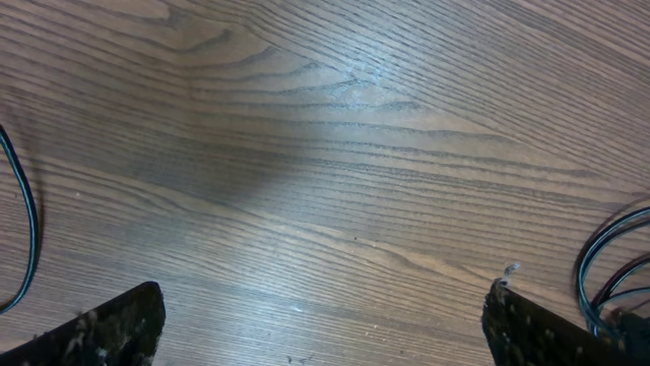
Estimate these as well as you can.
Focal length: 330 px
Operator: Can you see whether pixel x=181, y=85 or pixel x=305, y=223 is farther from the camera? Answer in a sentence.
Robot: Between pixel x=181, y=85 and pixel x=305, y=223, the more distant from the lens is pixel x=305, y=223.
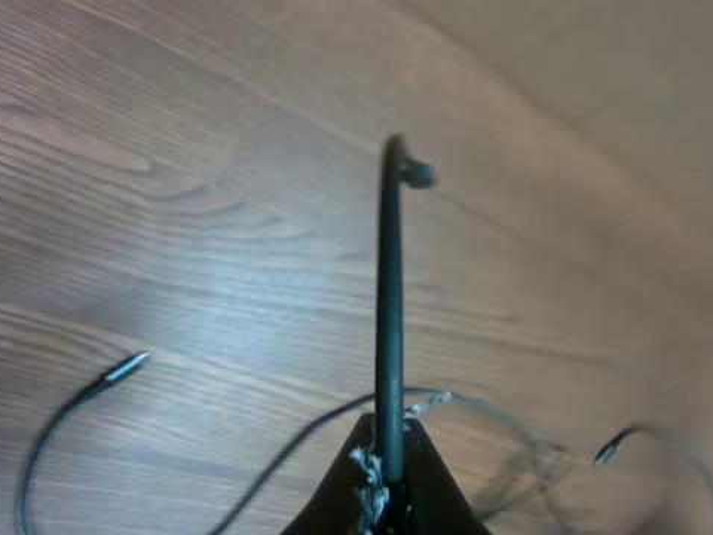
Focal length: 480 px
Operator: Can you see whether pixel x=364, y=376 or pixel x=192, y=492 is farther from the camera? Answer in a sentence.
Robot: Between pixel x=364, y=376 and pixel x=192, y=492, the more distant from the lens is pixel x=364, y=376.
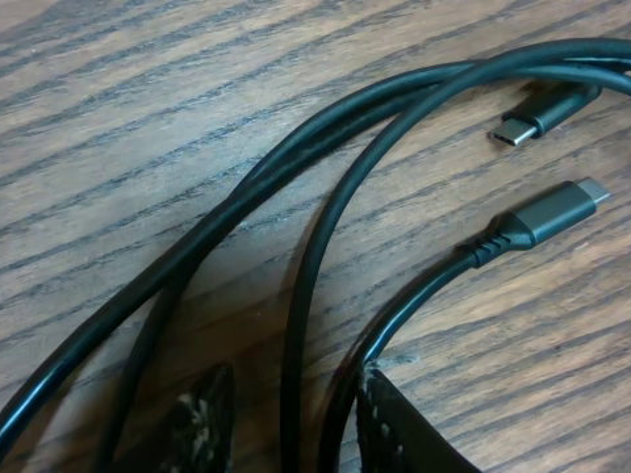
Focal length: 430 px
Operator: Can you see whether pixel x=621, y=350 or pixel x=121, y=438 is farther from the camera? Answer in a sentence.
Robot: Between pixel x=621, y=350 and pixel x=121, y=438, the more distant from the lens is pixel x=621, y=350.
